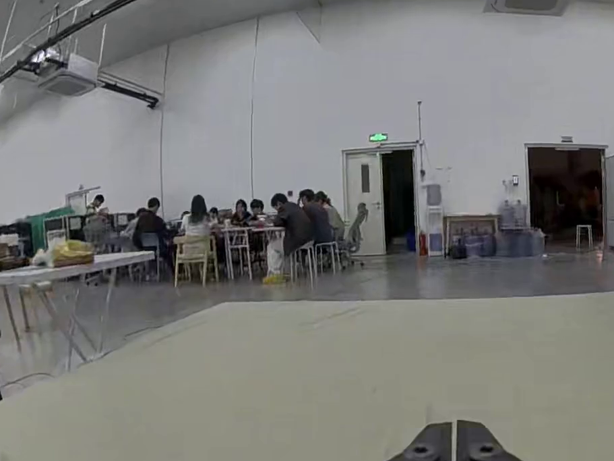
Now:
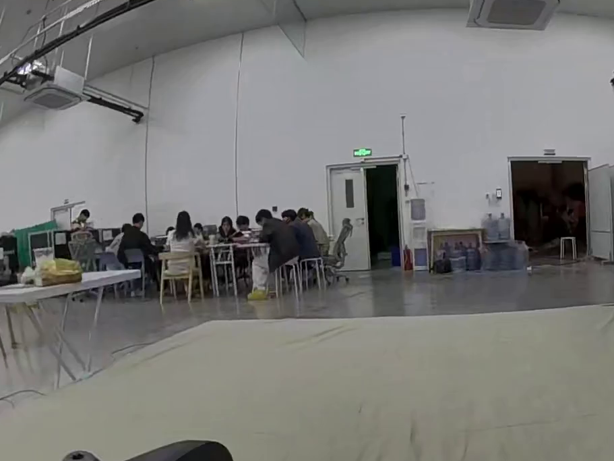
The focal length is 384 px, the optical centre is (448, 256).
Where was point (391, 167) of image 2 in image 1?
[408, 152]
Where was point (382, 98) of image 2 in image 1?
[398, 83]
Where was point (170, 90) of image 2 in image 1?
[185, 76]
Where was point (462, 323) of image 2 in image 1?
[478, 307]
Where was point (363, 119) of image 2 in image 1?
[379, 104]
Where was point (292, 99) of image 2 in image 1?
[308, 84]
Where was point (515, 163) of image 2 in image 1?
[532, 149]
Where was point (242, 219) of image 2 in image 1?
[256, 203]
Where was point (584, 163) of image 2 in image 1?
[601, 150]
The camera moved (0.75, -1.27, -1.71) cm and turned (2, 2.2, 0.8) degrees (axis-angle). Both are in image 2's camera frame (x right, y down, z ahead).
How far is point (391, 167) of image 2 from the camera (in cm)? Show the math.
In image 1: (408, 152)
Lens distortion: small
Corrected for the turn = (408, 152) rotated by (-2, -2.2, -0.8) degrees = (392, 166)
Shift in x = 392 − 391 = 1 px, too small to triangulate
Estimated depth ≈ 725.9 cm
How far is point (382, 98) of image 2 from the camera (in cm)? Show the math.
In image 1: (398, 83)
Lens distortion: too large to triangulate
Estimated depth ≈ 698.3 cm
